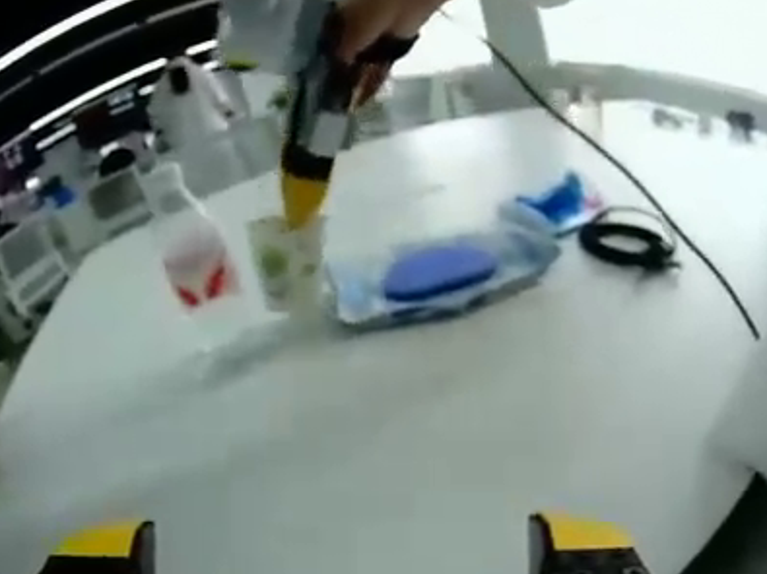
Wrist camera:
From which side of the photo should a sideways-moving cover start so that the blue lid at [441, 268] stays visible longer than the cup, right or left?
Left.
Rotate the picture 270 degrees clockwise. Does the blue lid end up above or below the cup?
Above.
